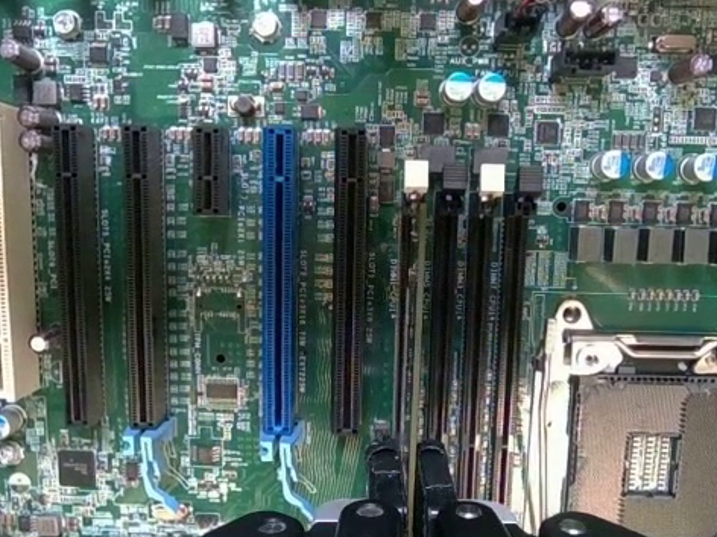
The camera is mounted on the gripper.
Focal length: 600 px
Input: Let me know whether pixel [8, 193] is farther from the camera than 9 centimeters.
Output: Yes.
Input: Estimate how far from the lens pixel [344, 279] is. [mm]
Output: 177 millimeters.
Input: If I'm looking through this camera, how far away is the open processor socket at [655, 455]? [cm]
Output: 18.4 centimeters.
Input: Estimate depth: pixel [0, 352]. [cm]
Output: 17.2 centimeters.
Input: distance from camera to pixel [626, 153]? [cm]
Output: 17.2 centimeters.
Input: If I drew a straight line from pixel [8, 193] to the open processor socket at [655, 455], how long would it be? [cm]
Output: 21.0 centimeters.
